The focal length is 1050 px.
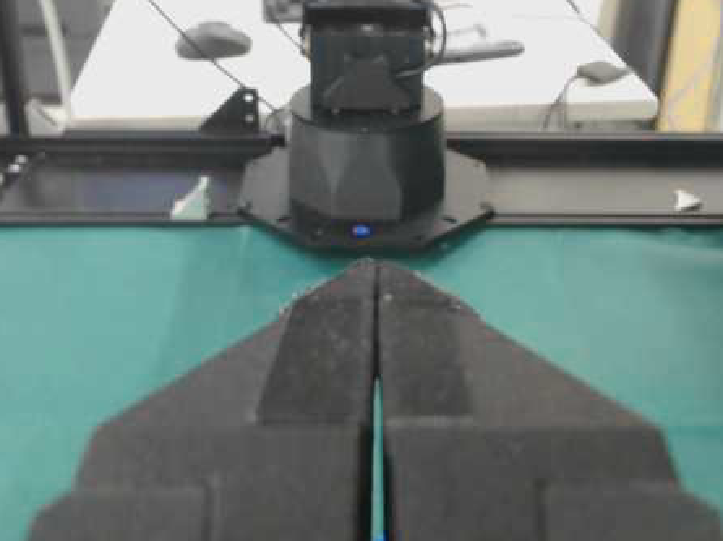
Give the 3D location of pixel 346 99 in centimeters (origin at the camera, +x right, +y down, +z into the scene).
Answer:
(-1.1, -11.9, 73.3)

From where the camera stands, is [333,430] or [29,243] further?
[29,243]

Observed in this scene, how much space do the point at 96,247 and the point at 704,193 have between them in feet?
1.617

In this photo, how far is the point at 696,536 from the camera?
0.080m

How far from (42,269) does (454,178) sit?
32.3cm

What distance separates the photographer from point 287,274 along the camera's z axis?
2.450 ft

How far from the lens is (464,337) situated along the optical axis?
11.8 cm

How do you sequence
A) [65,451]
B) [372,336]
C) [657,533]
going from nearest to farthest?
[657,533]
[372,336]
[65,451]

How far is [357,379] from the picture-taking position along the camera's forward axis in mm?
109

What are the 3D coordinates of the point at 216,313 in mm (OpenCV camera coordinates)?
(-96, 29, 702)

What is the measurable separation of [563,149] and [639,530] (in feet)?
2.884

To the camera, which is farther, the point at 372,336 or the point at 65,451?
the point at 65,451

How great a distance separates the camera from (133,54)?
117.7 centimetres

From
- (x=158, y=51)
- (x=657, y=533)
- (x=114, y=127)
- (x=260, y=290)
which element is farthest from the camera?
(x=158, y=51)

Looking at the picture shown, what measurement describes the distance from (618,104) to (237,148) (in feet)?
1.344

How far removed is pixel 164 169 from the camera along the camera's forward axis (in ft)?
2.964

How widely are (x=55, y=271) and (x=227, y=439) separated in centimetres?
68.5

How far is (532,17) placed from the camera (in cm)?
131.6

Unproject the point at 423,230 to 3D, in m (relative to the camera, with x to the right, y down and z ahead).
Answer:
(0.045, -0.029, 0.767)

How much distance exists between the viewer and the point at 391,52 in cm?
71.4

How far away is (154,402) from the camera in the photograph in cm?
10.0

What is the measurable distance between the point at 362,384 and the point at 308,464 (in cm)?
2.1

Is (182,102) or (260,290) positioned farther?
(182,102)
